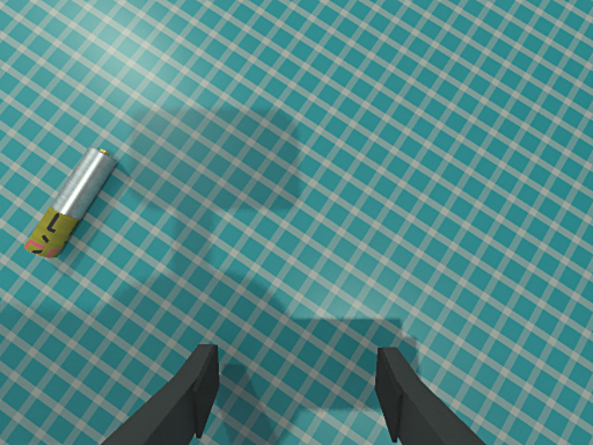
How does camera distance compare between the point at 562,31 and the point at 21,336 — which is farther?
the point at 562,31

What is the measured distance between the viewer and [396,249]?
11.9 cm

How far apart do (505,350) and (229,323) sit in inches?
4.32

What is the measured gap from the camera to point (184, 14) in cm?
12.9

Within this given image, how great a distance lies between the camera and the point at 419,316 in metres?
0.116

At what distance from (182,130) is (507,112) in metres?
0.141

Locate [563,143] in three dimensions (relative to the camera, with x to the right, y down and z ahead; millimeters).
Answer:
(116, -34, 127)

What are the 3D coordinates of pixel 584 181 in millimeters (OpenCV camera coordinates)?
(123, -18, 125)

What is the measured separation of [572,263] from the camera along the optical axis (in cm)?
12.1

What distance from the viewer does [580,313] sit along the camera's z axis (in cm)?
11.8

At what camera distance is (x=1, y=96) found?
0.122 metres

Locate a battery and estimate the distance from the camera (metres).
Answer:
(71,203), 0.109 metres

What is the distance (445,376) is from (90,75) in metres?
0.191

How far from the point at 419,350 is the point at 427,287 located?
25mm

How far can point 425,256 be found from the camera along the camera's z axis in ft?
0.392

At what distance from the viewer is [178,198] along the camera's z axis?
11.9 cm
